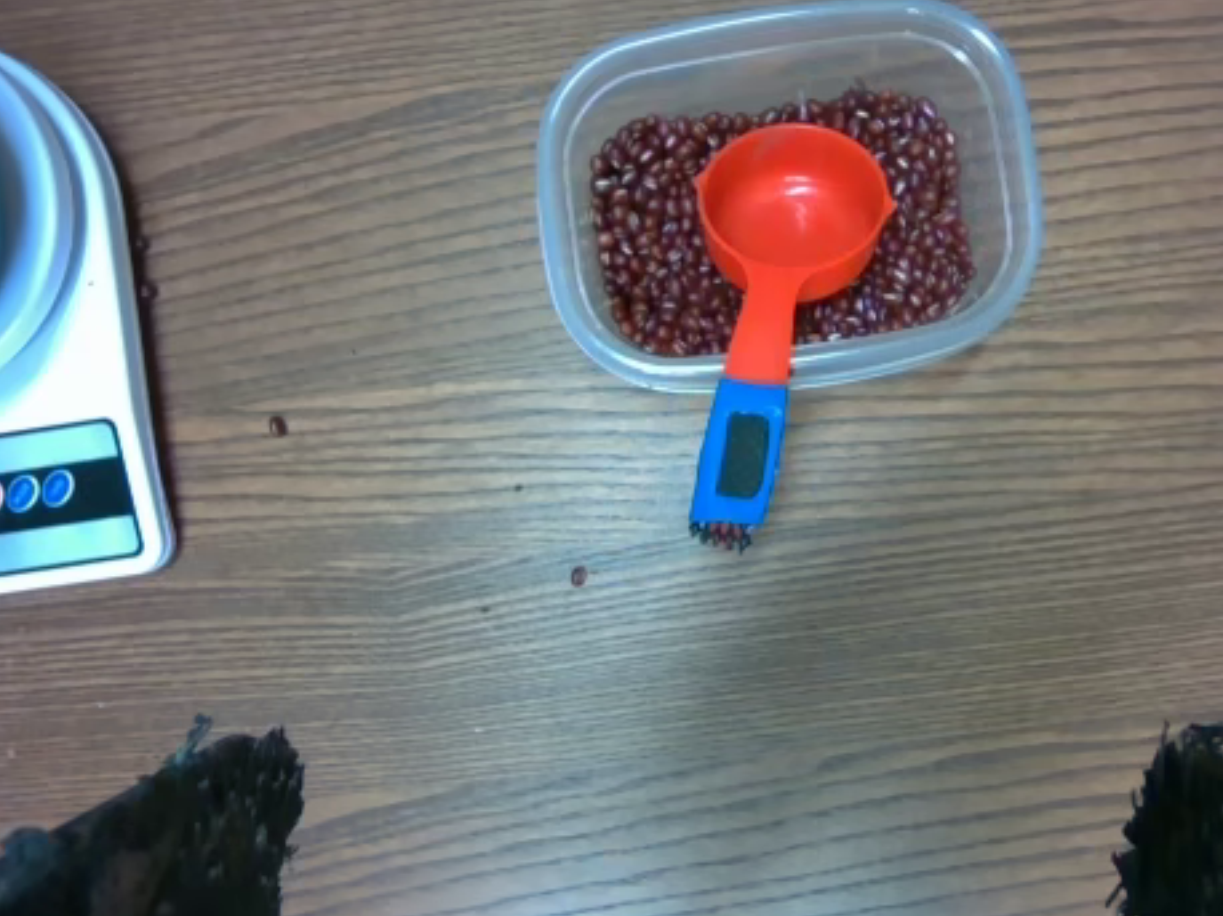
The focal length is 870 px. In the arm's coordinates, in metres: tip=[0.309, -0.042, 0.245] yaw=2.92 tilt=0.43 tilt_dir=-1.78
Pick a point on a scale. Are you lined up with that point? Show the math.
Scale: pixel (22, 506)
Going straight down, the gripper lands at: (732, 553)
Gap right in the picture ~ -0.281 m
Gap up in the picture ~ 0.019 m
Picture right, in the arm's axes = (cos(yaw), sin(yaw)) = (cos(2.92), sin(2.92)) = (-0.976, 0.220)
Picture up, in the arm's axes = (-sin(yaw), cos(yaw)) = (-0.220, -0.976)
Move = gap right * picture right + gap up * picture up = -0.281 * (-0.976, 0.220) + 0.019 * (-0.220, -0.976) = (0.270, -0.080) m
New position = tip + move = (0.309, -0.042) + (0.270, -0.080) = (0.579, -0.122) m
Length of the move = sqrt(0.270**2 + (-0.080)**2) = 0.282 m
Lined up (within 0.02 m)? 0.282 >= 0.02, so no
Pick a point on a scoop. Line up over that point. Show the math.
Scoop: pixel (794, 201)
Going straight down, the gripper lands at: (732, 553)
Gap right in the picture ~ 0.022 m
Gap up in the picture ~ 0.131 m
Picture right, in the arm's axes = (cos(yaw), sin(yaw)) = (cos(2.92), sin(2.92)) = (-0.976, 0.220)
Picture up, in the arm's axes = (-sin(yaw), cos(yaw)) = (-0.220, -0.976)
Move = gap right * picture right + gap up * picture up = 0.022 * (-0.976, 0.220) + 0.131 * (-0.220, -0.976) = (-0.050, -0.123) m
New position = tip + move = (0.309, -0.042) + (-0.050, -0.123) = (0.259, -0.165) m
Length of the move = sqrt((-0.050)**2 + (-0.123)**2) = 0.133 m
Lined up already (within 0.02 m)? 0.133 >= 0.02, so no
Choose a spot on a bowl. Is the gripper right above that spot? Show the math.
Bowl: pixel (746, 60)
Going straight down, the gripper lands at: (732, 553)
Gap right in the picture ~ 0.004 m
Gap up in the picture ~ 0.171 m
Picture right, in the arm's axes = (cos(yaw), sin(yaw)) = (cos(2.92), sin(2.92)) = (-0.976, 0.220)
Picture up, in the arm's axes = (-sin(yaw), cos(yaw)) = (-0.220, -0.976)
Move = gap right * picture right + gap up * picture up = 0.004 * (-0.976, 0.220) + 0.171 * (-0.220, -0.976) = (-0.042, -0.166) m
New position = tip + move = (0.309, -0.042) + (-0.042, -0.166) = (0.267, -0.208) m
Length of the move = sqrt((-0.042)**2 + (-0.166)**2) = 0.171 m
Lined up (within 0.02 m)? 0.171 >= 0.02, so no
